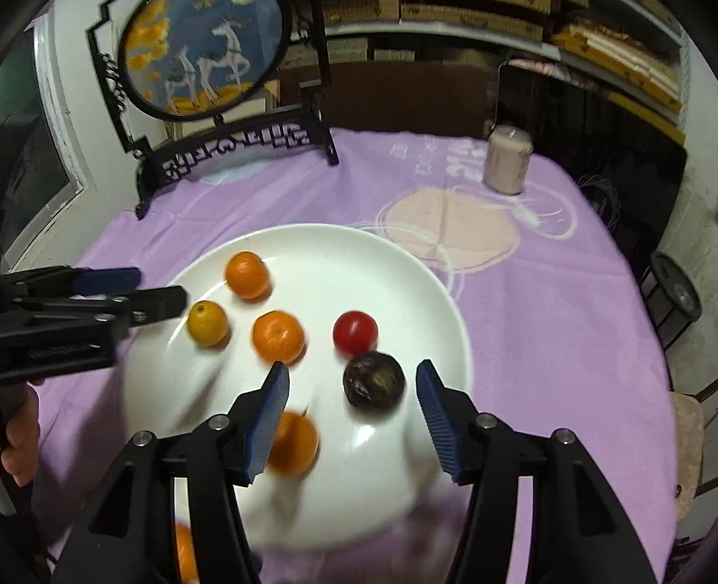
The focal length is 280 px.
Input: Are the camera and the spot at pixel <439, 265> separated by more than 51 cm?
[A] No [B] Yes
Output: A
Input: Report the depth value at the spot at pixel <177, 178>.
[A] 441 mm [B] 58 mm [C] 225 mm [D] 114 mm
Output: A
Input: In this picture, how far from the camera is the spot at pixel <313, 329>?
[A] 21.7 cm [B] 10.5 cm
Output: A
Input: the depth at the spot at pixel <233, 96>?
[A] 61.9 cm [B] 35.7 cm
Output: B
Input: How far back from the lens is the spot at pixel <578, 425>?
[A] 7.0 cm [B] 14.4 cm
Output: B
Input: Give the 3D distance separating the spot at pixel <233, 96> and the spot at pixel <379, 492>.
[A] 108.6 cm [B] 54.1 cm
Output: B
